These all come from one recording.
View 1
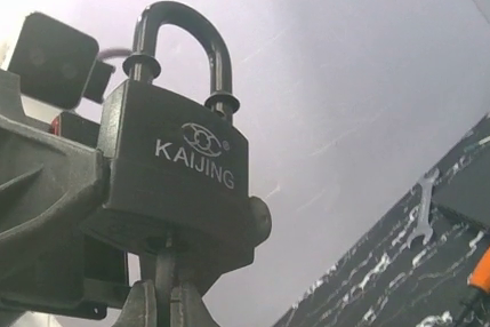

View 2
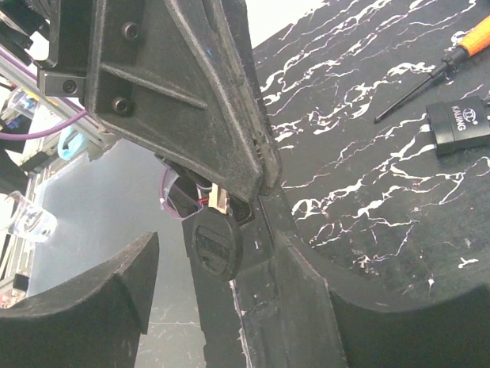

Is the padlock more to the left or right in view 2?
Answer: right
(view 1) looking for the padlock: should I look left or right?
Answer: left
